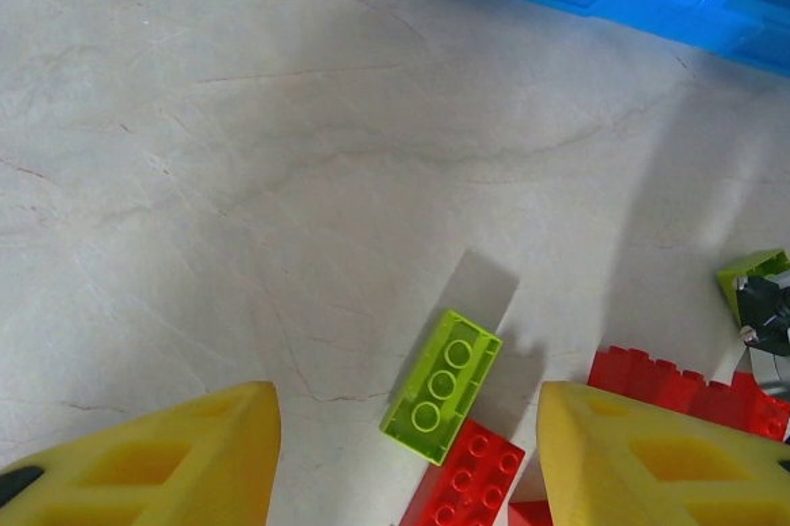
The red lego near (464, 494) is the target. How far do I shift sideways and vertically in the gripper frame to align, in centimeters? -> right by 2.6 centimeters, then down by 14.1 centimeters
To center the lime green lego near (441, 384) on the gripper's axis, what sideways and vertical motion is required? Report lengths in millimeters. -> right by 17 millimeters, then down by 109 millimeters
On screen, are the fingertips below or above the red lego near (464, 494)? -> above
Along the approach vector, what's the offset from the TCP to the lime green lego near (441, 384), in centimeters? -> about 11.9 centimeters
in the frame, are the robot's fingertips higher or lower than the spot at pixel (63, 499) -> higher
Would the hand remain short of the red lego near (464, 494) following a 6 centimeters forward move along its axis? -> yes
